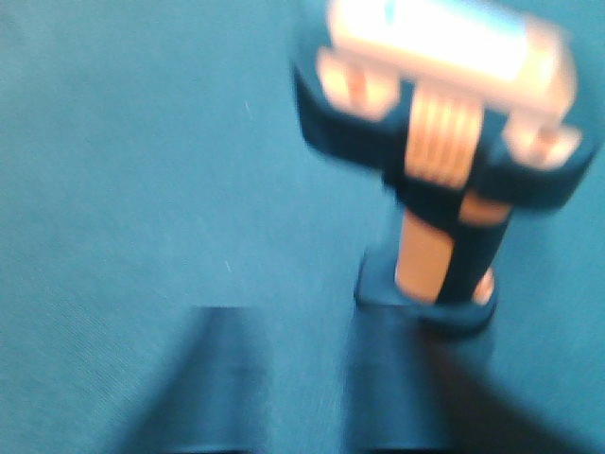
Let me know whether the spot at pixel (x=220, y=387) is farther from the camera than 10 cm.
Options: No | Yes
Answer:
No
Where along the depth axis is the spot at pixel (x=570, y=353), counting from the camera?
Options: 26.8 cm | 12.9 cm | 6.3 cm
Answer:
26.8 cm
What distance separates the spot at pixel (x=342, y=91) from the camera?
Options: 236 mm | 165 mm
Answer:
165 mm
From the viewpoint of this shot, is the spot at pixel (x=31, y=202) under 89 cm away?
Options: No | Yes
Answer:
Yes
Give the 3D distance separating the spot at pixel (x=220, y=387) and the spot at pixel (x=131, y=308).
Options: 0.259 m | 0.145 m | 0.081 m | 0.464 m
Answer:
0.259 m
